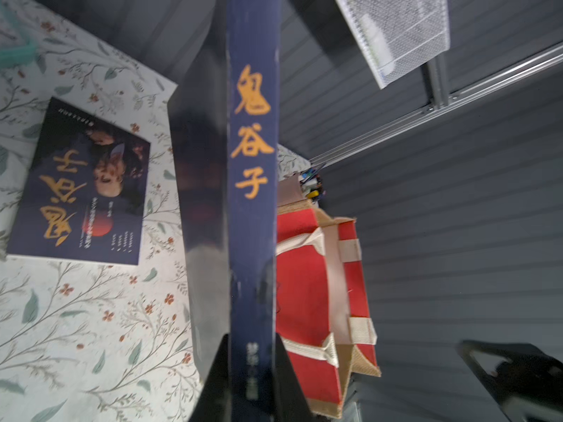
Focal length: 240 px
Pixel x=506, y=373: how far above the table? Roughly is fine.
38 cm
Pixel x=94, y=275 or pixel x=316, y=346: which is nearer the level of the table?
pixel x=94, y=275
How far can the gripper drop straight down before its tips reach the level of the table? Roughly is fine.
31 cm
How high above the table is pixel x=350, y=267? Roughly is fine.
22 cm
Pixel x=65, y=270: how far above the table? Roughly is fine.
0 cm
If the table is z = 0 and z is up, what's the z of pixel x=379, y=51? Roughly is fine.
36 cm
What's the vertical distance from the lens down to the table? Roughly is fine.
39 cm
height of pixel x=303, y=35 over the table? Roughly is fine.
25 cm
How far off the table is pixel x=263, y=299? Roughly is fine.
34 cm
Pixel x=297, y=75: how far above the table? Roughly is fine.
19 cm
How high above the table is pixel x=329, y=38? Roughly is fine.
29 cm
